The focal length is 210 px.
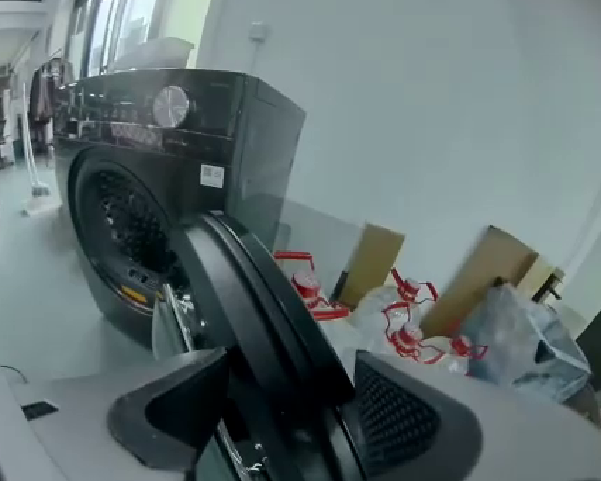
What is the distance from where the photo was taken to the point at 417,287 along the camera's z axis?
0.735 meters

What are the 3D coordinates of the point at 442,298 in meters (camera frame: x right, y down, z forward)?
(0.817, 0.329, 1.082)

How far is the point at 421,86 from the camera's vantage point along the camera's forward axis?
749 mm

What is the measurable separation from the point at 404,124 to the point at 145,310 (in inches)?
47.88

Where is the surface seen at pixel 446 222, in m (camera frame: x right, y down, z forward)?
(0.721, -0.089, 0.944)

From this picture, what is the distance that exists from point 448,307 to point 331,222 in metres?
0.881

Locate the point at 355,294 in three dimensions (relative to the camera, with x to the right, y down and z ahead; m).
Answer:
(0.307, 0.301, 1.152)

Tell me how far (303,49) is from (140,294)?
1213mm

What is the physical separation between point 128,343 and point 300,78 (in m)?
1.390

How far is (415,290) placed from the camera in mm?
729

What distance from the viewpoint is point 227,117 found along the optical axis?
0.268 metres

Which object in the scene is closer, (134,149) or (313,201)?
(134,149)

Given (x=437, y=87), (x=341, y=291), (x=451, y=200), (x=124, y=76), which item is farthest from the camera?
(x=341, y=291)

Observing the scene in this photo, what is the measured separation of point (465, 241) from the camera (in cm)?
94.3

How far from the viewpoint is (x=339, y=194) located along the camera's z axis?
1.066 metres

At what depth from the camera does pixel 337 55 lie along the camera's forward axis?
0.796 meters

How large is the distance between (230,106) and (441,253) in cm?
114.8

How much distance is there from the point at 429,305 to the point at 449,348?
41.9 centimetres

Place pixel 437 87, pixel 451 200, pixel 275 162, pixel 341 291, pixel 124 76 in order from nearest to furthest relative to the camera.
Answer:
pixel 124 76, pixel 275 162, pixel 437 87, pixel 451 200, pixel 341 291

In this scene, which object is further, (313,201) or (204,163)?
(313,201)

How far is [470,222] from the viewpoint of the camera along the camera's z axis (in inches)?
35.58

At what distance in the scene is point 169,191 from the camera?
0.333 meters
